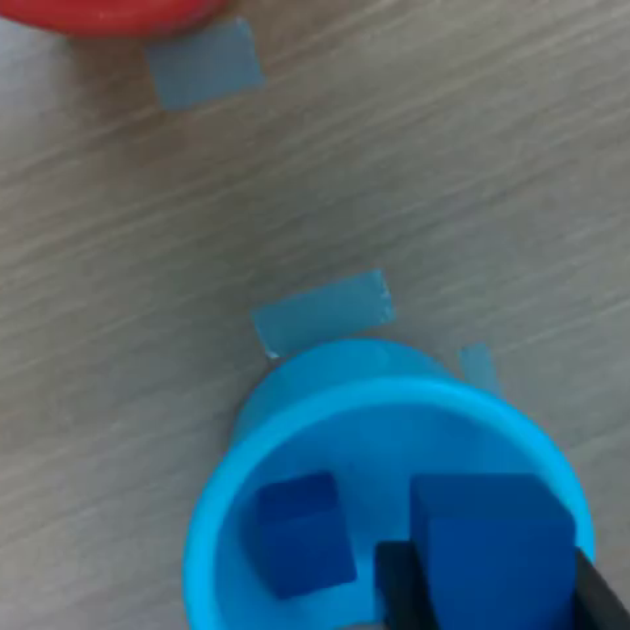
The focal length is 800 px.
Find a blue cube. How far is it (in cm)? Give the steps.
Pixel: (301, 551)
Edges: (285, 482), (310, 590)
Apparent size = √((310 - 285)² + (590 - 482)²) = 111 px
Actual size ≈ 3.4 cm
Depth = focal length · actual size / apparent size = 800 · 3.4 / 111 = 24.5 cm
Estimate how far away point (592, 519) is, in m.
0.278
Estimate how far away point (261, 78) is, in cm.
23.9
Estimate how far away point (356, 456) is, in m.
0.262
